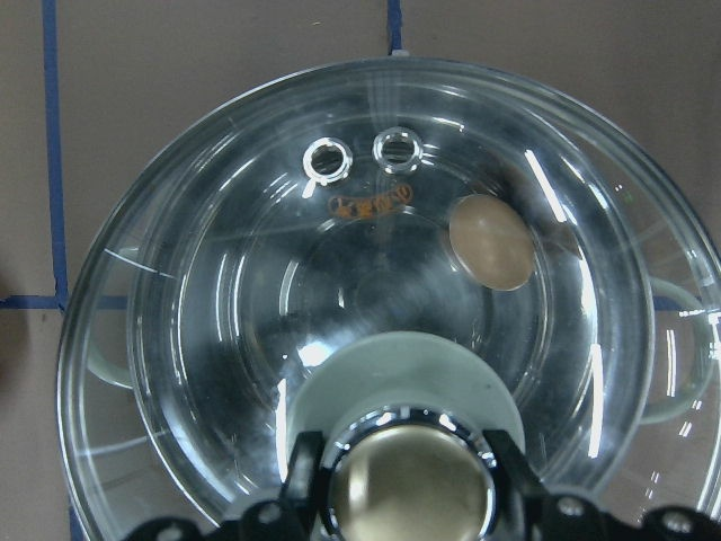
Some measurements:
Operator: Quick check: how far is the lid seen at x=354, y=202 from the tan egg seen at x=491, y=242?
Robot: 2.9 inches
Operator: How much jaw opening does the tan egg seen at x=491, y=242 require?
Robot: 2.0 inches
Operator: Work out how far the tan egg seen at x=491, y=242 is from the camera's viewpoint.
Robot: 10.5 inches
